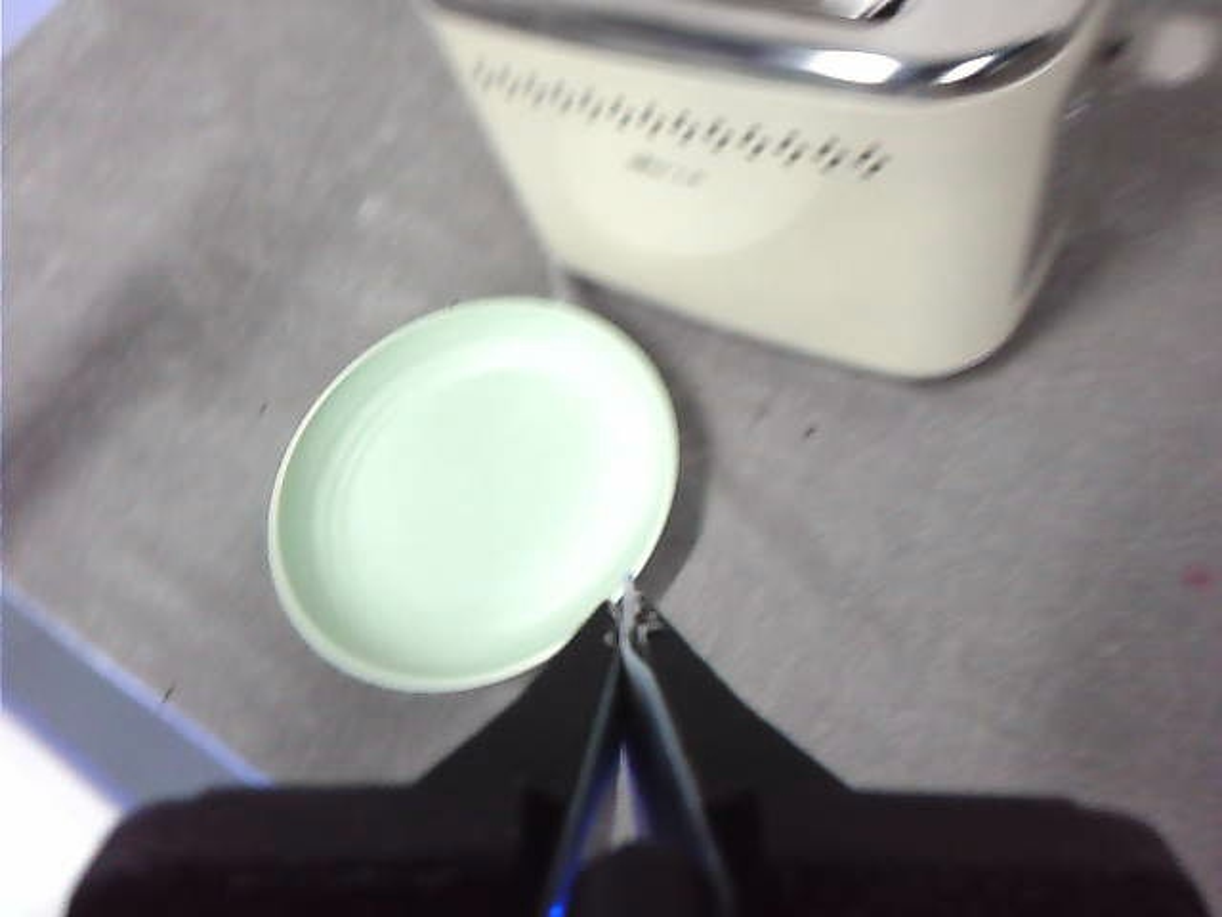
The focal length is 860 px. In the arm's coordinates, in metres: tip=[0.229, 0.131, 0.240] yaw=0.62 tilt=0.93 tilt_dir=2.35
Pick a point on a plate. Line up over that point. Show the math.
Plate: pixel (472, 491)
Where the gripper would land: (741, 832)
Offset right in the image ~ -0.120 m
Offset up in the image ~ 0.152 m
Image right, in the arm's axes = (cos(yaw), sin(yaw)) = (cos(0.62), sin(0.62)) = (0.814, 0.581)
Image up, in the arm's axes = (-sin(yaw), cos(yaw)) = (-0.581, 0.814)
Move = offset right * image right + offset up * image up = -0.120 * (0.814, 0.581) + 0.152 * (-0.581, 0.814) = (-0.186, 0.054) m
Target = tip + move = (0.229, 0.131) + (-0.186, 0.054) = (0.043, 0.185) m
Distance to move = sqrt((-0.186)**2 + 0.054**2) = 0.194 m
Lined up already (within 0.02 m)? 0.194 >= 0.02, so no
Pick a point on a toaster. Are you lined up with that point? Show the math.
Toaster: pixel (833, 180)
Where the gripper would land: (741, 832)
Offset right in the image ~ 0.053 m
Offset up in the image ~ 0.184 m
Image right, in the arm's axes = (cos(yaw), sin(yaw)) = (cos(0.62), sin(0.62)) = (0.814, 0.581)
Image up, in the arm's axes = (-sin(yaw), cos(yaw)) = (-0.581, 0.814)
Move = offset right * image right + offset up * image up = 0.053 * (0.814, 0.581) + 0.184 * (-0.581, 0.814) = (-0.064, 0.181) m
Target = tip + move = (0.229, 0.131) + (-0.064, 0.181) = (0.165, 0.312) m
Distance to move = sqrt((-0.064)**2 + 0.181**2) = 0.192 m
Lined up (within 0.02 m)? 0.192 >= 0.02, so no
